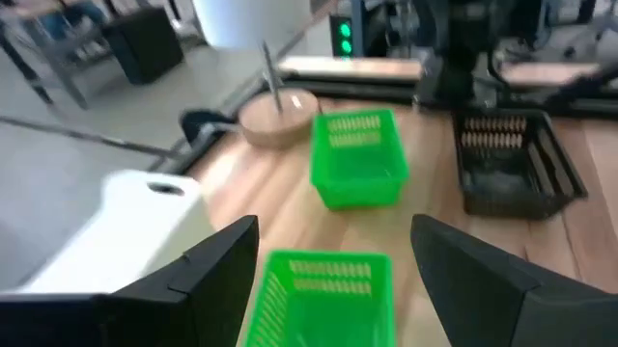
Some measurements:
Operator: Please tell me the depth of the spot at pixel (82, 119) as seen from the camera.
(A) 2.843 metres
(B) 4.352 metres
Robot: (A) 2.843 metres
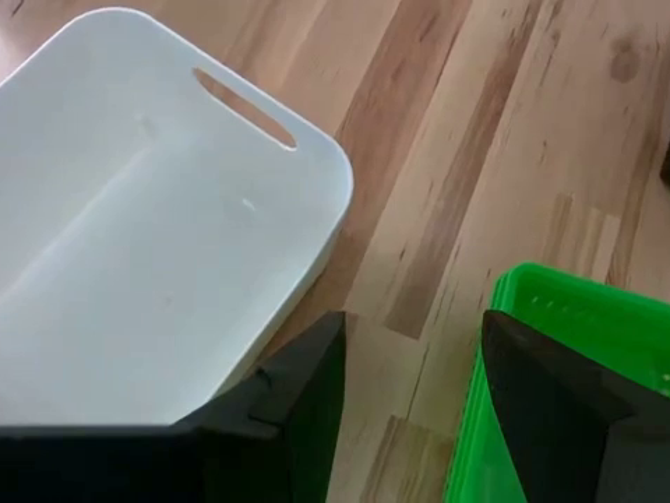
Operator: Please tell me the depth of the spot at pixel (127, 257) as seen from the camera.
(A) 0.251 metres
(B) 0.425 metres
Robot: (A) 0.251 metres
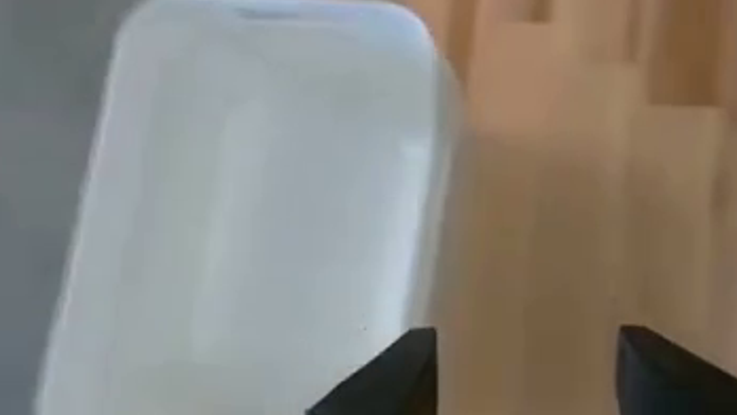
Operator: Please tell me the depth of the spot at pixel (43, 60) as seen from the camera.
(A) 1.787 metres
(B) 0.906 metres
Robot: (A) 1.787 metres
